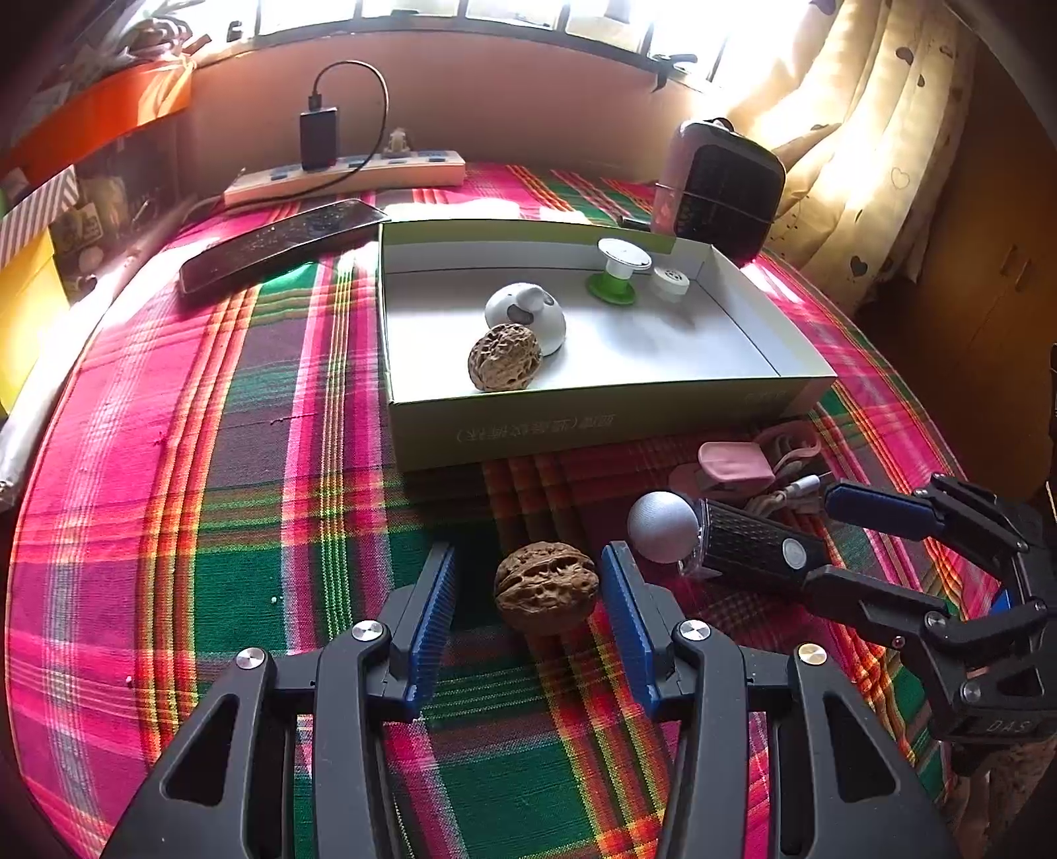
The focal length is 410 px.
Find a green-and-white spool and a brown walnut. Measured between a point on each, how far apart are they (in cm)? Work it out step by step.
Green-and-white spool: pixel (618, 271), depth ≈ 22.1 cm
Brown walnut: pixel (546, 589), depth ≈ 10.4 cm
Gap across the image ≈ 15.0 cm
Depth gap = 22.1 - 10.4 = 11.7 cm
Distance = sqrt(gap across the image^2 + depth gap^2) = sqrt(15.0^2 + 11.7^2) = 19.0 cm
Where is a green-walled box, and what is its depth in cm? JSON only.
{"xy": [595, 423], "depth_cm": 15.0}
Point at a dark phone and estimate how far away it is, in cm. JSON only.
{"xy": [278, 242], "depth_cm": 21.4}
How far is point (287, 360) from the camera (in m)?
0.166
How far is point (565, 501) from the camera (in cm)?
14.7
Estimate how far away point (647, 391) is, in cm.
14.2
